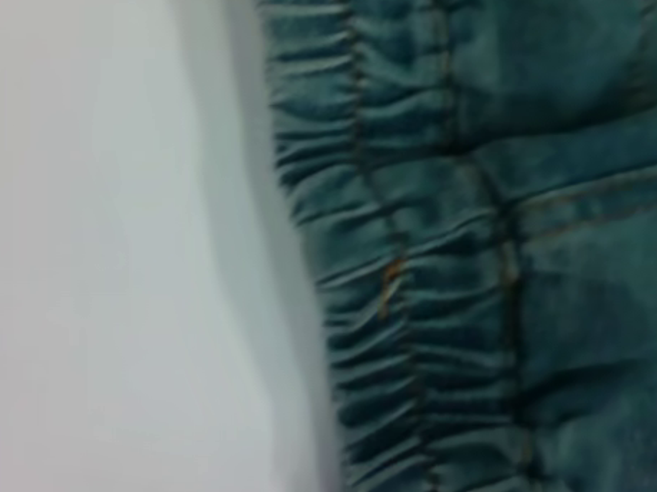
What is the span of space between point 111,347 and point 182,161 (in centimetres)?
4.1

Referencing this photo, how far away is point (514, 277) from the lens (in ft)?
0.62

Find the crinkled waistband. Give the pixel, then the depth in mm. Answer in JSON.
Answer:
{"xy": [390, 291], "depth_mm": 187}

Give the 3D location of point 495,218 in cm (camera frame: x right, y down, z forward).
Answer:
(3.6, -0.6, 18.9)

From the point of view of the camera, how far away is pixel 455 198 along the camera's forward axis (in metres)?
0.19

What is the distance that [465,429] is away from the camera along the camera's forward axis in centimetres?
19.6

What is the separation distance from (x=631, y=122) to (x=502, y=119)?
3.0 cm

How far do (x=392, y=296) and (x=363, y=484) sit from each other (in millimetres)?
42

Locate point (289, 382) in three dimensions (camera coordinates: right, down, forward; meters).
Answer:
(-0.009, 0.030, 0.192)

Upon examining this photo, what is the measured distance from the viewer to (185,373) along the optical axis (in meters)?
0.18

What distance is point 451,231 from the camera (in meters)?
0.19

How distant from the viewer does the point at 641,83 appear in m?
0.21

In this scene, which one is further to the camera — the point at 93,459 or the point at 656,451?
the point at 656,451

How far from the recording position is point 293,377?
193 mm

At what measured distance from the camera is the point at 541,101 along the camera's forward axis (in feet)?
0.65

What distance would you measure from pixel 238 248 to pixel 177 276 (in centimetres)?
1.5
